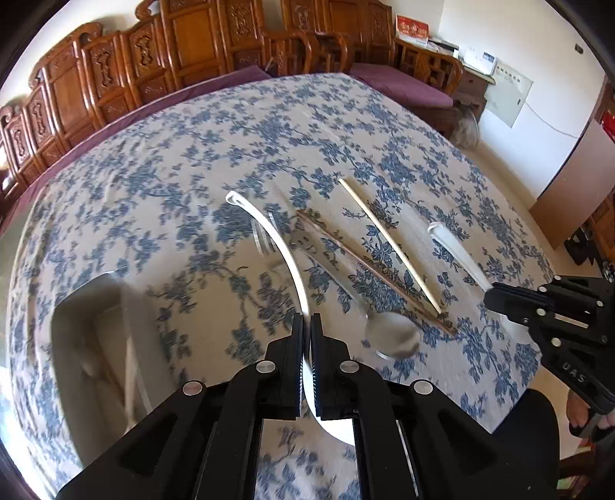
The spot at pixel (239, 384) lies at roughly 6.9 cm from the camera.
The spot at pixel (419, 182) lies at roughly 29.5 cm from the camera.
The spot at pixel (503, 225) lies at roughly 26.8 cm from the camera.
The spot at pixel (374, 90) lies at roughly 47.7 cm from the camera.
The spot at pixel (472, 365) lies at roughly 17.6 cm from the camera.
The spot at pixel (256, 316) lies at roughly 20.1 cm from the camera.
